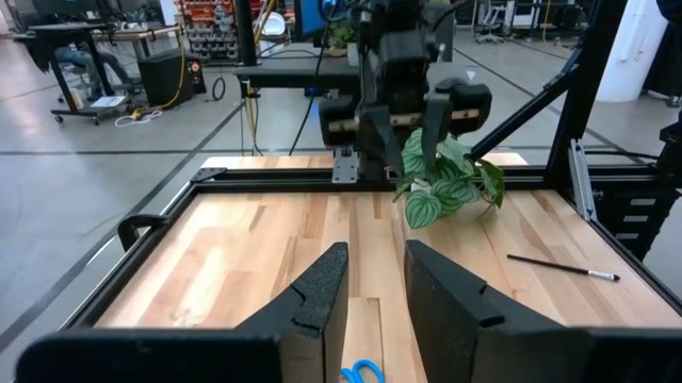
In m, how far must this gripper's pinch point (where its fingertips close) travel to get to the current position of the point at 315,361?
0.06

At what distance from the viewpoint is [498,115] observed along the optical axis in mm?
3380

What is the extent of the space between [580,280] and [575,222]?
154 mm

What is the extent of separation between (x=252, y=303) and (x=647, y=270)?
21.71 inches

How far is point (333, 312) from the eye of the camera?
2.71 inches

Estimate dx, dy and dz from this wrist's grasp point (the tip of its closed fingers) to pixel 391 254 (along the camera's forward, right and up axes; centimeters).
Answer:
(42.4, 6.3, -7.3)

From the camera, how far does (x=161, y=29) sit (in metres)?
4.83

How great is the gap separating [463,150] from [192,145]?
10.676 ft

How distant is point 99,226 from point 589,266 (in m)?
2.58

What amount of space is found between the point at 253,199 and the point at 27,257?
82.41 inches

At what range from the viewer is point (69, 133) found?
3.72m

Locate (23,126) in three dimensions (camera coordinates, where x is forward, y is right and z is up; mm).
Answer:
(3957, -3705, 802)

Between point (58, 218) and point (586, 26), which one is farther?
point (58, 218)

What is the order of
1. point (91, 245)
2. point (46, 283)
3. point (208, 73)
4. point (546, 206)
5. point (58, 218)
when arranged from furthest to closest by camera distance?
1. point (208, 73)
2. point (58, 218)
3. point (91, 245)
4. point (46, 283)
5. point (546, 206)

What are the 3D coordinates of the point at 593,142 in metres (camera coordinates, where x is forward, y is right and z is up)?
(2.937, 2.139, 0.458)

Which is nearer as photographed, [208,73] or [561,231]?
[561,231]

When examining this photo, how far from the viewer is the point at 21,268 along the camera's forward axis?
1.89 metres

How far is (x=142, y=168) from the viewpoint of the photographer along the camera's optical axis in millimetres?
2921

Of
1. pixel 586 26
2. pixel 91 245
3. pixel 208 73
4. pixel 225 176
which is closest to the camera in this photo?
pixel 586 26

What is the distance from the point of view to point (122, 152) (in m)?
3.23

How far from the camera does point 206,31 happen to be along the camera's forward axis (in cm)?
533.4

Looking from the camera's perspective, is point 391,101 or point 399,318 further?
point 399,318

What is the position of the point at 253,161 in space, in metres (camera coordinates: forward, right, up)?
(0.828, -0.218, 0.082)

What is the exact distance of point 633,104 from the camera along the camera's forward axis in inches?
146.13

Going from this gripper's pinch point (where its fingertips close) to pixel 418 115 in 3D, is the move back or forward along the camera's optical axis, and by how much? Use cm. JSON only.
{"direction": "forward", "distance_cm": 27.7}

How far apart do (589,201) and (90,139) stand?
4290 millimetres

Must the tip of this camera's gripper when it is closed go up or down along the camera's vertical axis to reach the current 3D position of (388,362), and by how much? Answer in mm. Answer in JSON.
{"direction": "down", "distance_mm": 165}
